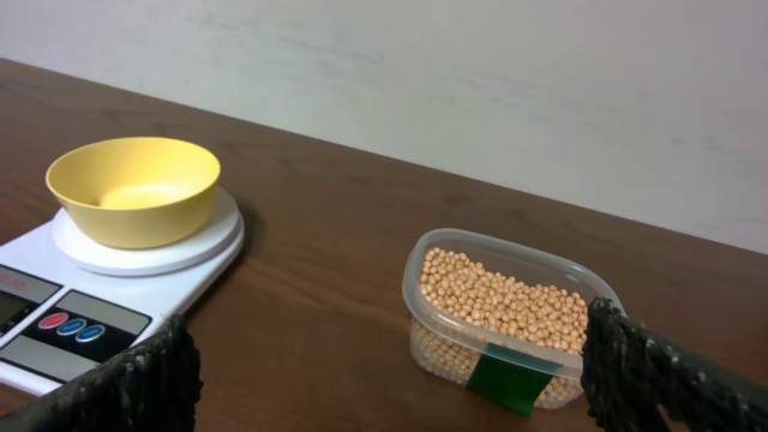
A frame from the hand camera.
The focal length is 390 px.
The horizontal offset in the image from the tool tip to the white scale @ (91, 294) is 8.0 inches left.
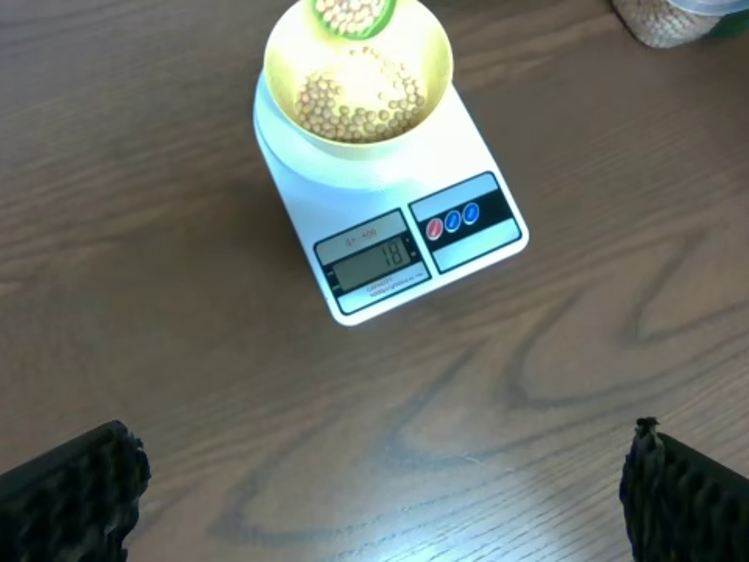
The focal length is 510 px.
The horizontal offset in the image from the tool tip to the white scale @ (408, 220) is 0.5 inches right.
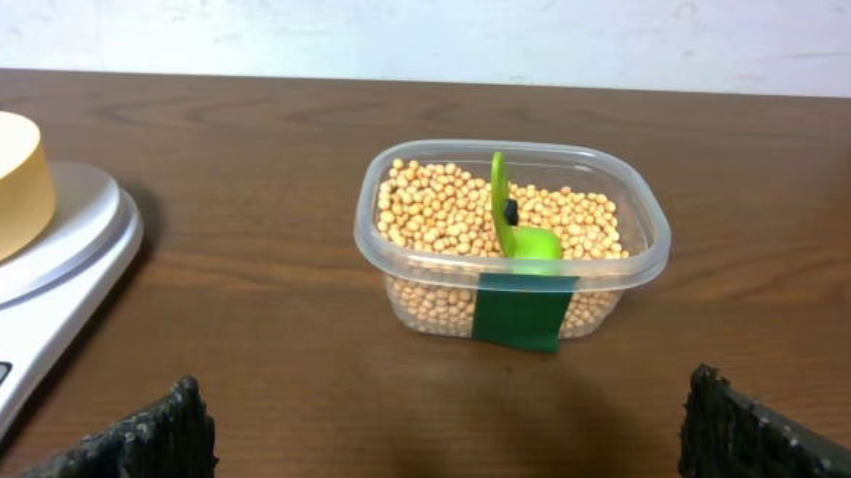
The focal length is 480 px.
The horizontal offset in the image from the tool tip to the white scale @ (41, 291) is 8.5 inches left.
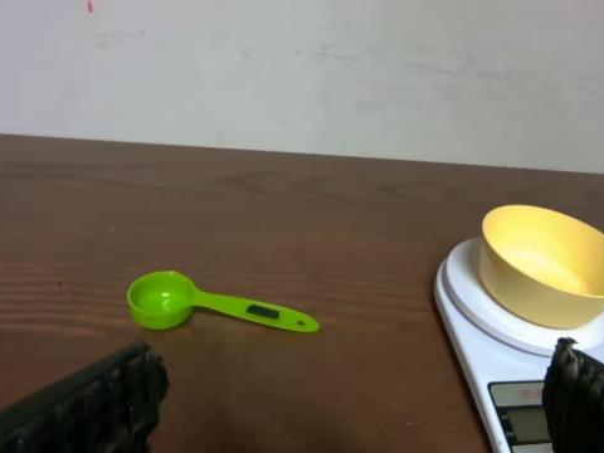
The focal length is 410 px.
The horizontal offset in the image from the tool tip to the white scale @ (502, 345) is 4.2 inches right.
